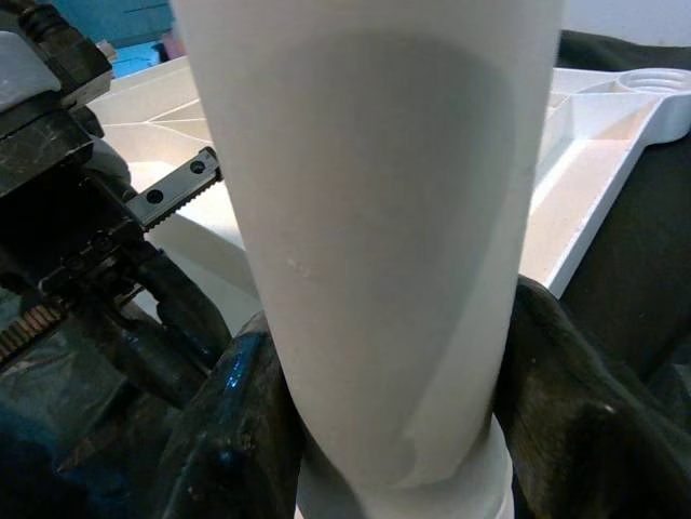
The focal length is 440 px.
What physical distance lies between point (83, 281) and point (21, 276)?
0.062 feet

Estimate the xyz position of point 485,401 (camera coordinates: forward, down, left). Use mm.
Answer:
(68, 23, -22)

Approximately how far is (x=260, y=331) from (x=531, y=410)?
0.04 m

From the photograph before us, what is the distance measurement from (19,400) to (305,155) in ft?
0.62

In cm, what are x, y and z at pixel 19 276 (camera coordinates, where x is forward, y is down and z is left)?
(13.9, 0.7, 10.4)

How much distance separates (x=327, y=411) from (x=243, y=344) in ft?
0.06

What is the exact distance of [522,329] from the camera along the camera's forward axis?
0.07m

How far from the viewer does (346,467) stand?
0.07 metres

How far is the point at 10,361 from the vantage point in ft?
0.49

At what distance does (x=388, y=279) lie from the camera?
5.2cm

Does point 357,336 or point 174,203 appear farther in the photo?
point 174,203

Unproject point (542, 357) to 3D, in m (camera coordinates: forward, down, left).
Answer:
(0.061, 0.014, -0.028)

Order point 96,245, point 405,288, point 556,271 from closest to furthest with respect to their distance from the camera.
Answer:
point 405,288 < point 96,245 < point 556,271

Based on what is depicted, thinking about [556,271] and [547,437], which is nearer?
[547,437]

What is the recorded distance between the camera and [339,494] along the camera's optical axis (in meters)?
0.07

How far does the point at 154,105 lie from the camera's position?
1.313 ft

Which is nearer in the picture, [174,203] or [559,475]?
[559,475]

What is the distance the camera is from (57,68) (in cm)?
11.9

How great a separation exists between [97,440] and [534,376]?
0.17 m

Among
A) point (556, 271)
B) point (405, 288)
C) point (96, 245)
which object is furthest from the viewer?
point (556, 271)

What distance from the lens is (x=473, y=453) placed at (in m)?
0.07

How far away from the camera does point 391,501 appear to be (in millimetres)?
71

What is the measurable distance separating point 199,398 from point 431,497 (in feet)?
0.14
